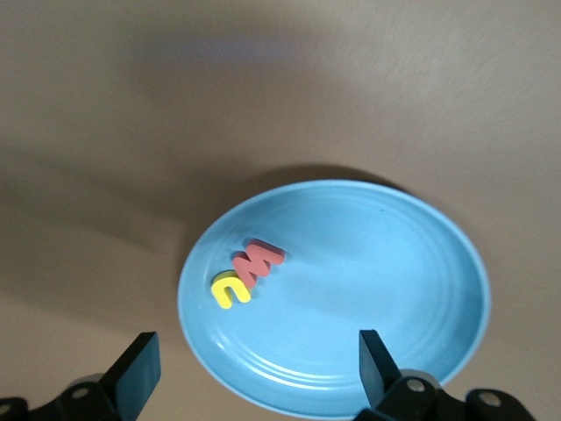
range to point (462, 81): 17.7cm
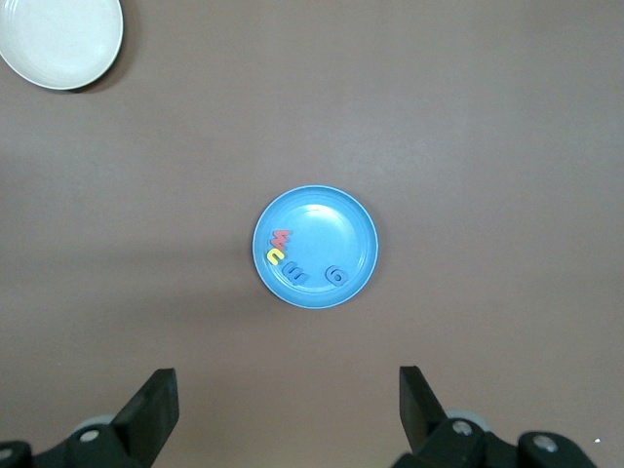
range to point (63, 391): 64.6cm
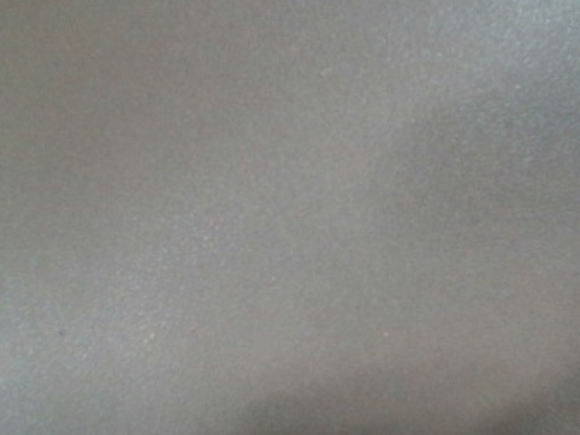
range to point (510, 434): 14.5cm
